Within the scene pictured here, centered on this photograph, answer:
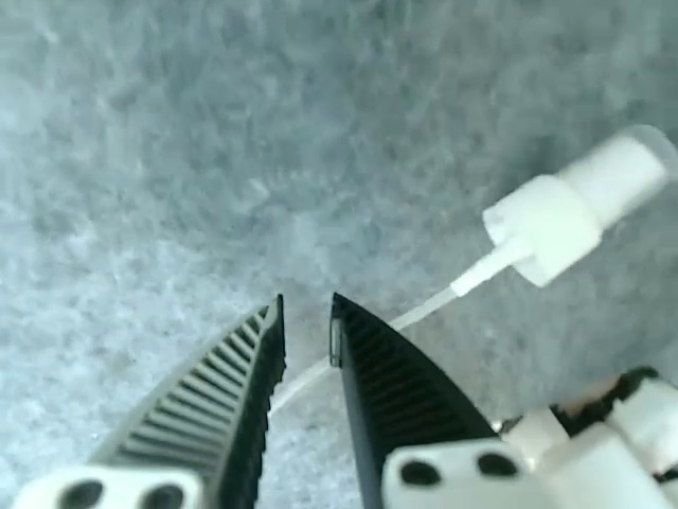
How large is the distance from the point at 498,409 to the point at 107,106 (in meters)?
0.160

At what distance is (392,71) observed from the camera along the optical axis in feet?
0.337

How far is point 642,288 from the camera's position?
16.3 cm

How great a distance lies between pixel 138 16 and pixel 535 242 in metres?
0.095

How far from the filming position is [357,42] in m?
0.098

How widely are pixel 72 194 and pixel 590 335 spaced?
16.5 cm

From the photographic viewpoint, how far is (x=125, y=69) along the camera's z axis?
0.301 ft

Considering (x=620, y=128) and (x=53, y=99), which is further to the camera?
(x=620, y=128)

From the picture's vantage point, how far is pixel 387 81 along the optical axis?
10.3cm

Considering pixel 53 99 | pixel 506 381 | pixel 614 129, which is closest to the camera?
pixel 53 99

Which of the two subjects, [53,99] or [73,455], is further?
[73,455]

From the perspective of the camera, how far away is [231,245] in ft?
0.384

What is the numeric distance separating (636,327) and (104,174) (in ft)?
0.585

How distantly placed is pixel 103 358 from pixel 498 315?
11.6 cm

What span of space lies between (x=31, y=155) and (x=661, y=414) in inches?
9.16

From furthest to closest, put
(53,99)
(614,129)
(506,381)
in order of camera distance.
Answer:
(506,381), (614,129), (53,99)

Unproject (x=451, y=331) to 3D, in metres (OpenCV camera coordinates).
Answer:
(0.036, 0.023, 0.151)

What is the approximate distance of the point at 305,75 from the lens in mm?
99

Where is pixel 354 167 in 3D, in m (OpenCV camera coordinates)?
(0.004, -0.021, 0.113)

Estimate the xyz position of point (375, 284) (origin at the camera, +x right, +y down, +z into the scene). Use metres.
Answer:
(0.011, 0.008, 0.134)

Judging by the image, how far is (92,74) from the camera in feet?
0.299

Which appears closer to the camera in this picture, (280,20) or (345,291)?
(280,20)

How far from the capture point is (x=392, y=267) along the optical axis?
5.19 inches
